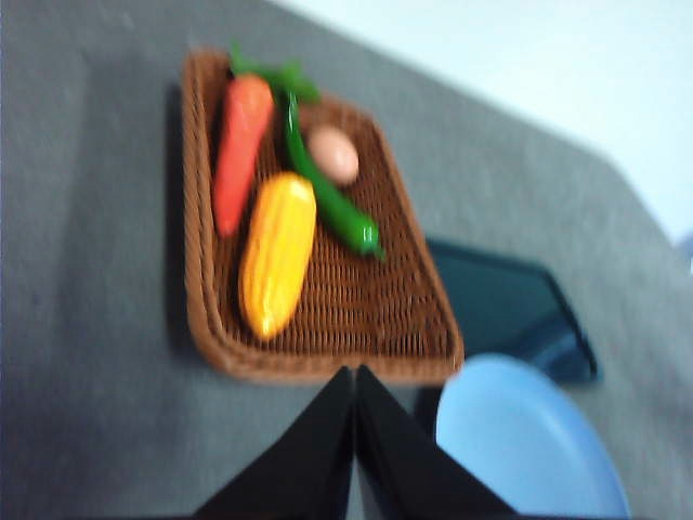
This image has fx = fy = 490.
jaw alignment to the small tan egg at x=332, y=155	2.1 cm to the left, 0.4 cm up
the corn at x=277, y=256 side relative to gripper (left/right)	left
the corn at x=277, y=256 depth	32.5 cm
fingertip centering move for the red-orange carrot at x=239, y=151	8.8 cm to the left, 1.8 cm up
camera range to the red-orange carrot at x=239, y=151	37.4 cm
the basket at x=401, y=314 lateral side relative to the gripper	right
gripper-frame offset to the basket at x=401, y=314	3.6 cm to the right, 10.5 cm down, 24.4 cm forward
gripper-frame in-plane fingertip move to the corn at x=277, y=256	5.2 cm to the left, 4.0 cm down
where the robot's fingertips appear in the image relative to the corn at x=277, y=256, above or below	below
